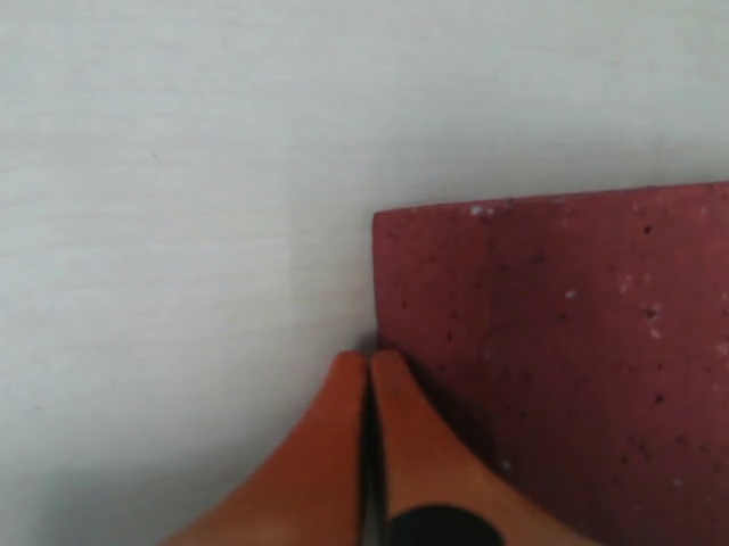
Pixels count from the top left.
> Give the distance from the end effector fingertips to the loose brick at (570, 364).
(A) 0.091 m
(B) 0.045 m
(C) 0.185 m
(B) 0.045 m
